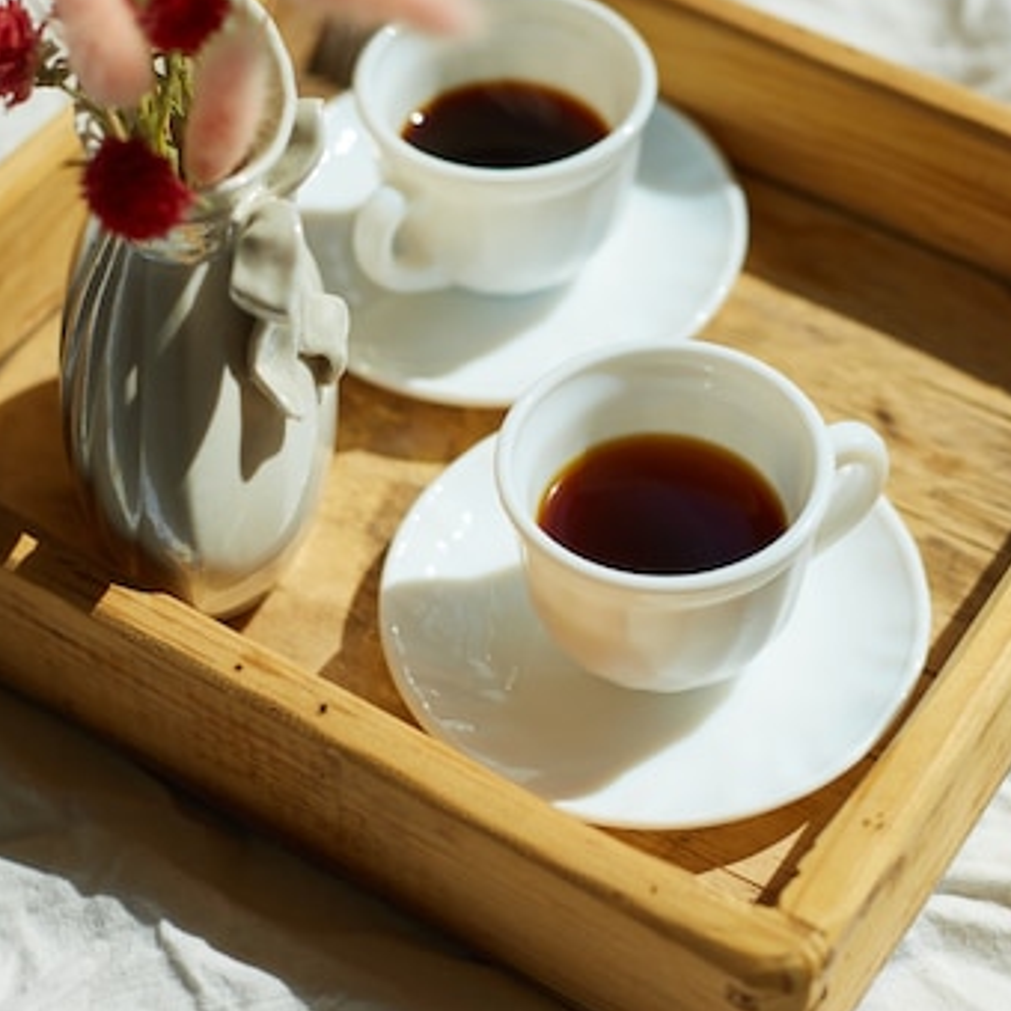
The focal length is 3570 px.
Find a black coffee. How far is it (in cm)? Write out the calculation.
Pixel: (661, 504)
Edge pixels: (542, 501), (783, 509)
Span in the image = sqrt((783 - 542)^2 + (509 - 501)^2) = 241 px
Actual span ≈ 6.1 cm
Distance = focal length * actual span / span in the image = 3570 * 6.1 / 241 = 90.4 cm
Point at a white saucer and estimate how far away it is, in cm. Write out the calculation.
Pixel: (643, 735)
Edge pixels: (382, 640), (899, 706)
Span in the image = sqrt((899 - 382)^2 + (706 - 640)^2) = 521 px
Actual span ≈ 13.3 cm
Distance = focal length * actual span / span in the image = 3570 * 13.3 / 521 = 91.1 cm
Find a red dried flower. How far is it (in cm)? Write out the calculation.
Pixel: (135, 188)
Edge pixels: (93, 156), (176, 224)
Span in the image = sqrt((176 - 93)^2 + (224 - 156)^2) = 107 px
Actual span ≈ 2.4 cm
Distance = focal length * actual span / span in the image = 3570 * 2.4 / 107 = 80.1 cm
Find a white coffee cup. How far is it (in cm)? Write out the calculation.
Pixel: (703, 596)
Edge pixels: (539, 614), (813, 405)
Span in the image = sqrt((813 - 539)^2 + (614 - 405)^2) = 345 px
Actual span ≈ 8.6 cm
Distance = focal length * actual span / span in the image = 3570 * 8.6 / 345 = 89.0 cm
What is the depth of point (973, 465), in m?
0.99
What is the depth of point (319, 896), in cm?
92.9
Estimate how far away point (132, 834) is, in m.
0.94
